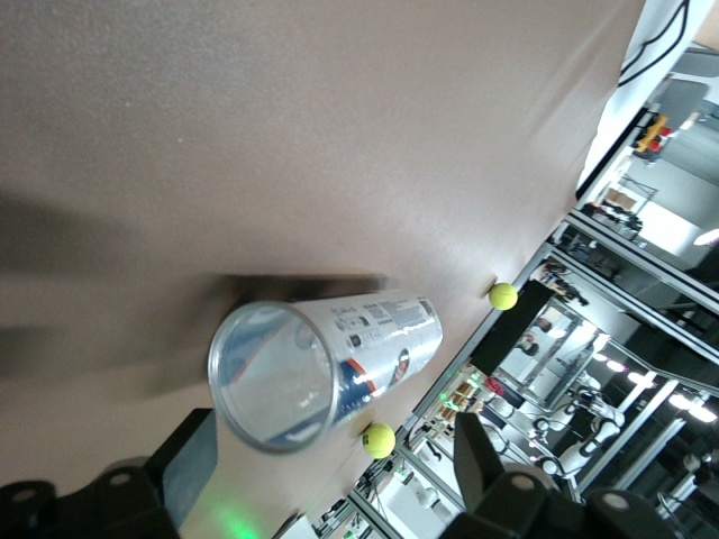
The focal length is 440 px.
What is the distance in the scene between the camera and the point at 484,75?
0.288 meters

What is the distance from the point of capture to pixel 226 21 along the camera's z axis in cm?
12.7

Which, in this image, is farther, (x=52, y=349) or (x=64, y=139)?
(x=52, y=349)

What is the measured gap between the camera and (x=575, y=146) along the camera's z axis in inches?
29.96

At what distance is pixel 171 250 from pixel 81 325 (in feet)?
0.133

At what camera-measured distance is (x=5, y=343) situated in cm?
13.6

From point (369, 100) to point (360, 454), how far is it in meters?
0.985

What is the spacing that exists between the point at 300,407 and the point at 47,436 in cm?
11.0

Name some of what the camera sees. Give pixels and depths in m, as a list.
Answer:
- can (320, 365): 0.218 m

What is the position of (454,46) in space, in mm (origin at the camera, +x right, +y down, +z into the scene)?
(50, -124, 236)

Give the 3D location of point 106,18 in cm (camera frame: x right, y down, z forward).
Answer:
(-6.2, -6.1, 10.4)

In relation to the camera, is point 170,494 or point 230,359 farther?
point 230,359

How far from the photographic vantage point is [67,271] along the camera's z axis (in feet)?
0.452

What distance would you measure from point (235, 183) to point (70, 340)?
8.3cm

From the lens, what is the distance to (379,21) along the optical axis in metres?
0.178

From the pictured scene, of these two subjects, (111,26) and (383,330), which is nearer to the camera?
(111,26)

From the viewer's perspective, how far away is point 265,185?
187mm

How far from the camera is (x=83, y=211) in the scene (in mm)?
129
